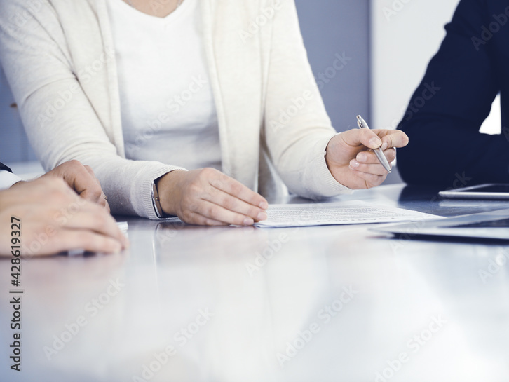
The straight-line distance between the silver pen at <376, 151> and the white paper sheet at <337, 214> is 16 cm.
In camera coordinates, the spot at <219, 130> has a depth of 174 cm.
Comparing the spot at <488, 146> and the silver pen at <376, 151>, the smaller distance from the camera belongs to the silver pen at <376, 151>.
